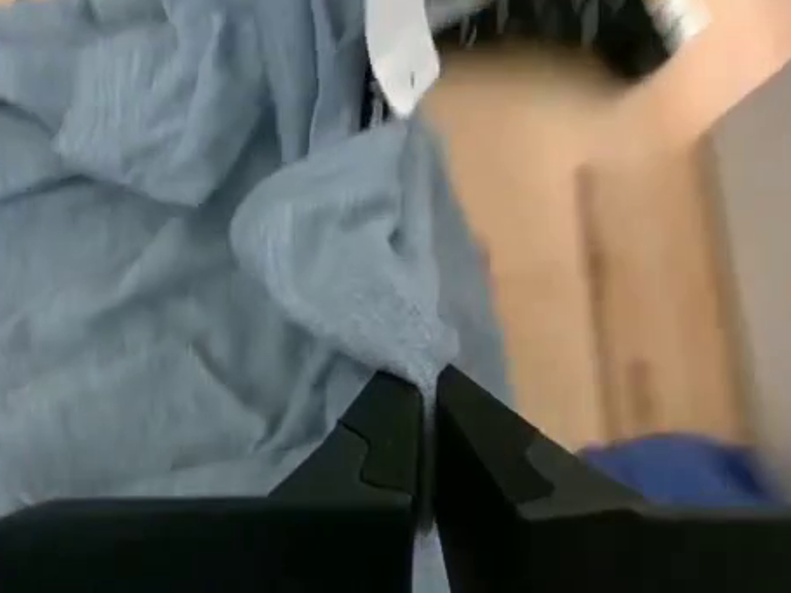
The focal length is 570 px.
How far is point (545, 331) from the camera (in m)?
0.263
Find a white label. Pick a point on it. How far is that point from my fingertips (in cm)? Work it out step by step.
Where the fingertips would meet: at (422, 379), depth ≈ 10.9 cm
White label: at (402, 46), depth ≈ 14.2 cm
Forward = object depth - fingertip depth = 14.2 - 10.9 = 3.3 cm
Right of the fingertips ≈ -0.2 cm
Down from the fingertips ≈ -7.8 cm
Total distance = sqrt(forward^2 + right^2 + down^2) = sqrt(3.3^2 + (-0.2)^2 + (-7.8)^2) = 8.5 cm
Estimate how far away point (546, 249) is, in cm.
27.6
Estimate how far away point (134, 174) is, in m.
0.215
